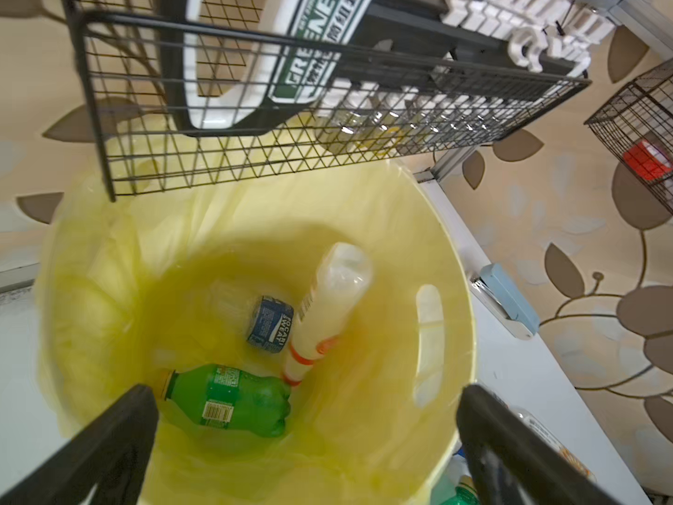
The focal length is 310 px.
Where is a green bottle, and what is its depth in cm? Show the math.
Pixel: (235, 398)
Edge pixels: (166, 386), (290, 410)
Span in pixels = √((290 − 166)² + (410 − 386)²) = 126 px
Real span ≈ 13.4 cm
Distance from the camera = focal length × real span / span in pixels = 310 × 13.4 / 126 = 33.0 cm
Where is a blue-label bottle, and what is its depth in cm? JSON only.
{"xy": [271, 324], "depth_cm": 37.3}
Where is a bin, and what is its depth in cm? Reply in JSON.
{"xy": [442, 246], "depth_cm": 24.9}
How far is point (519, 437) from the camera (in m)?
0.071
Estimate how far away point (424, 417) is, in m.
0.203
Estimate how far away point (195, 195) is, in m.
0.286
